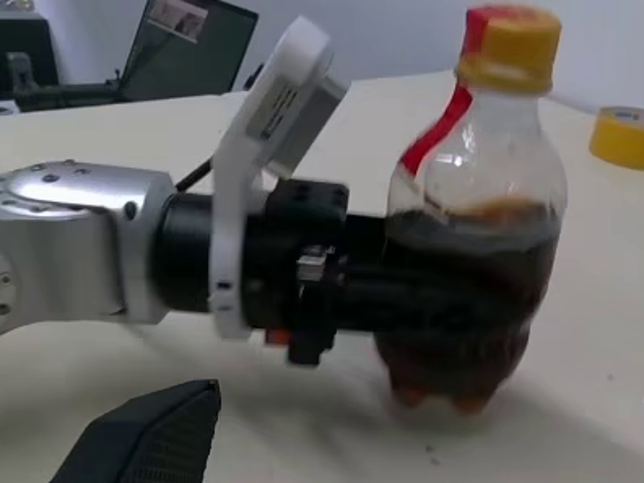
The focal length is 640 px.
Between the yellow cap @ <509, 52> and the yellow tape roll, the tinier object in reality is the yellow cap.
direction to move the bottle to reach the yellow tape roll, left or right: right
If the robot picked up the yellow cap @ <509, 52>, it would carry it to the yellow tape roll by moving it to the right in the frame.
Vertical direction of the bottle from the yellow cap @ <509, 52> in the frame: down
